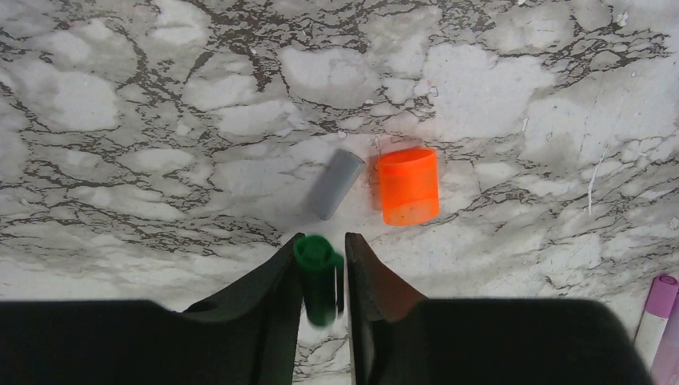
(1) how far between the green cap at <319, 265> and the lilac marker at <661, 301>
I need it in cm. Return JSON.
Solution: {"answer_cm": 26.4}
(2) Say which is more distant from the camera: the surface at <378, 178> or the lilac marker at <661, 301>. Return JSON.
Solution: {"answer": "lilac marker at <661, 301>"}
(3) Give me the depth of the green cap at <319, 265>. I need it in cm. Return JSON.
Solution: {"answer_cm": 12.5}
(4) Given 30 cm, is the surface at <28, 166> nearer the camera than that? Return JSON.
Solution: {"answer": true}
